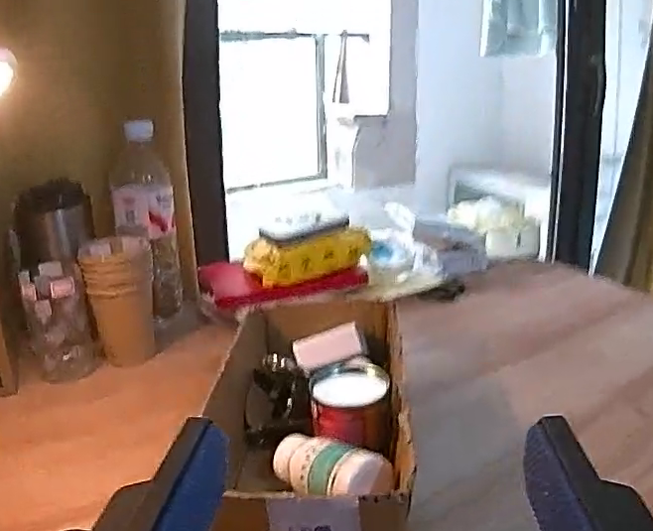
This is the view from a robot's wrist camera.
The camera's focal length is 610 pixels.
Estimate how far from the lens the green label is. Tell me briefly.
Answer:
In this image, the depth of the green label is roughly 35.2 centimeters.
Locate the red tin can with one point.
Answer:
[349, 406]
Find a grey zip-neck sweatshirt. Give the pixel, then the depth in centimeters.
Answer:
I don't see a grey zip-neck sweatshirt.
